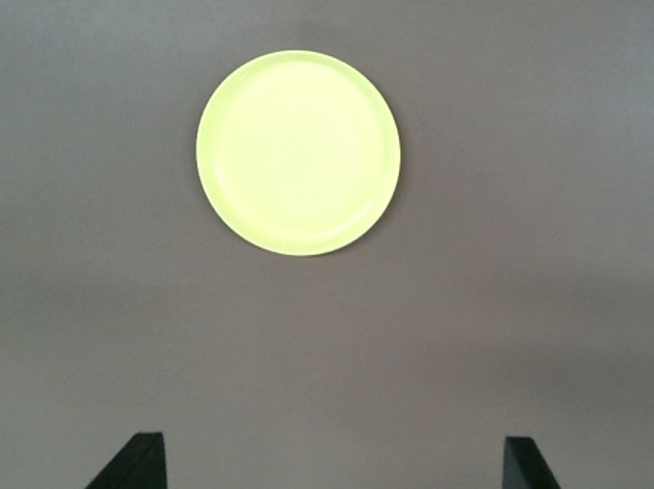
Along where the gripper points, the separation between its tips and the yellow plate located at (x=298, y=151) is 39cm.
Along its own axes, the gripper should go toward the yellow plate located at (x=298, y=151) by 6cm left and 10cm up.
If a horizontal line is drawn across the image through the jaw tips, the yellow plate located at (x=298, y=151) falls above it.
